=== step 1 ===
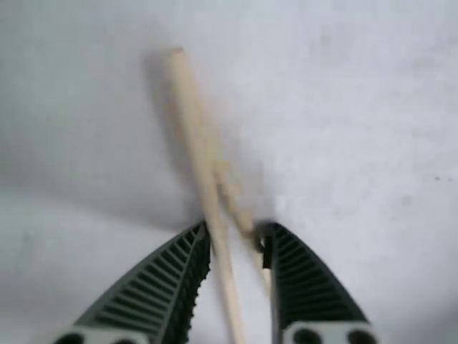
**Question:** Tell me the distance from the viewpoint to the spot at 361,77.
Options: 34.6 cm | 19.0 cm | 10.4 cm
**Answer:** 10.4 cm

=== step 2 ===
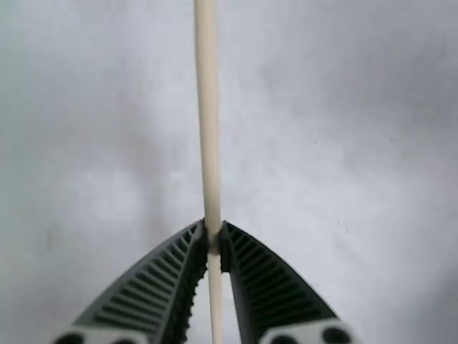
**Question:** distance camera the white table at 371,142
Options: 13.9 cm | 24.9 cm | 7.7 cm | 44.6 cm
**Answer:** 13.9 cm

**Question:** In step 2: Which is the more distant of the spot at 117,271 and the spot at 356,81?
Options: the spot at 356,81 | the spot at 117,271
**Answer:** the spot at 117,271

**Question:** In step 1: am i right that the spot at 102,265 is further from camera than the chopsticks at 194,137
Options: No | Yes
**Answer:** Yes

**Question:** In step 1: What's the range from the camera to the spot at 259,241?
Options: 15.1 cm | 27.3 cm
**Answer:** 15.1 cm

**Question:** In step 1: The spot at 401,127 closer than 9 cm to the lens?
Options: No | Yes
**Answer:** No

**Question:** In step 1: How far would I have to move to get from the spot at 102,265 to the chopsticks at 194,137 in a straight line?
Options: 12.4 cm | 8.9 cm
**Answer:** 8.9 cm

